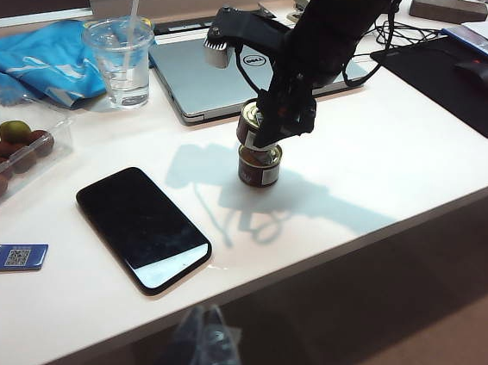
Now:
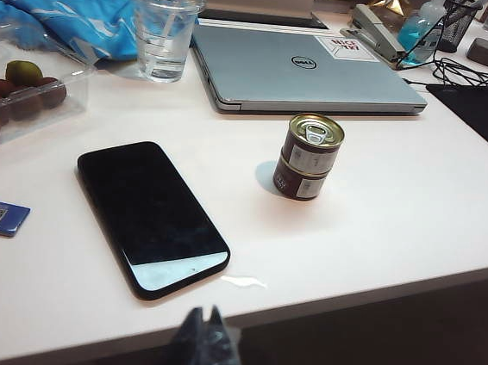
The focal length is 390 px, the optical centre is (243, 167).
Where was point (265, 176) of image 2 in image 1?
[233, 173]
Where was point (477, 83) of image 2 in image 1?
[417, 41]
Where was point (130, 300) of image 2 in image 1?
[139, 298]
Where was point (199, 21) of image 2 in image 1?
[156, 39]
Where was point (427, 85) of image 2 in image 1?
[370, 54]
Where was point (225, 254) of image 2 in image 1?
[207, 245]
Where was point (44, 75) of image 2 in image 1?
[32, 129]
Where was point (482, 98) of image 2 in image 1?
[422, 55]
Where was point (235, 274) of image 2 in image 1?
[218, 260]
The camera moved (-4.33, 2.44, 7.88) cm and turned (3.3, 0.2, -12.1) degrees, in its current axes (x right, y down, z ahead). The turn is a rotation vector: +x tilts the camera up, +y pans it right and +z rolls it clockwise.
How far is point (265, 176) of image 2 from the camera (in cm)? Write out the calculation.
Same point in image 1: (233, 173)
Lens distortion: small
Corrected for the turn = (233, 173) rotated by (-3.3, -0.2, 12.1) degrees = (228, 193)
Shift in x = 228 − 265 = -37 px
Pixels from centre = 228 − 243 = -15 px
Depth = (focal length × move right − pixels from centre × move ahead) ÷ shift = (390 × (-4.33) − (-15) × 7.88) ÷ (-37) = (-1688.7 − (-118.2)) ÷ (-37) = -1570.5 ÷ (-37) = 42.4 cm
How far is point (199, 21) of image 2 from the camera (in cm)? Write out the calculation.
Same point in image 1: (156, 39)
Lens distortion: small
Corrected for the turn = (156, 39) rotated by (-3.3, -0.2, 12.1) degrees = (182, 48)
Shift in y = 48 − 21 = 27 px
Pixels from centre = 48 − 167 = -119 px
Depth = (focal length × move down − pixels from centre × move ahead) ÷ shift = (390 × 2.44 − (-119) × 7.88) ÷ 27 = (951.6 − (-937.72)) ÷ 27 = 1889.32 ÷ 27 = 70.0 cm
